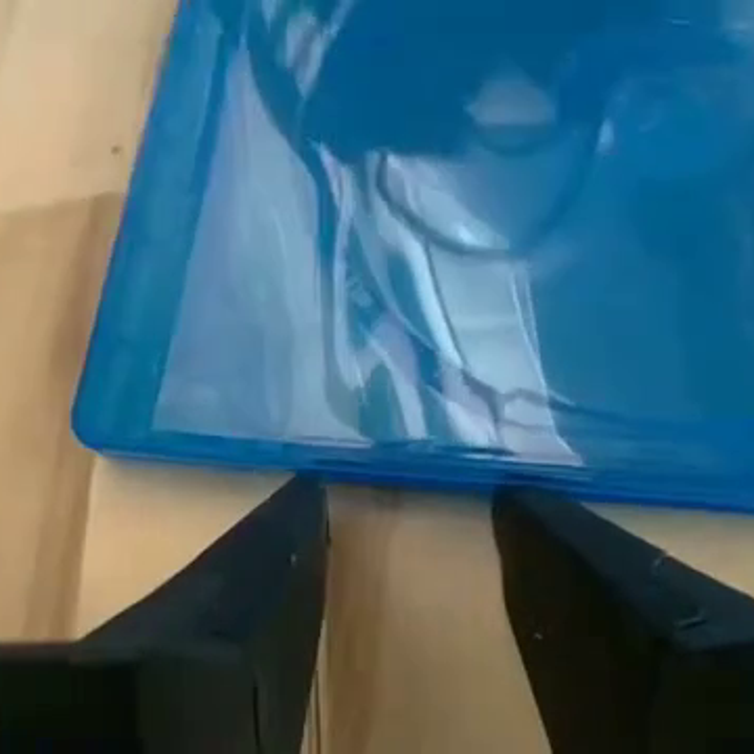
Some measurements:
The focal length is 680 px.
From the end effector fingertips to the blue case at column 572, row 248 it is 5.4 cm.
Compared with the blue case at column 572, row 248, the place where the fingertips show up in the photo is lower.
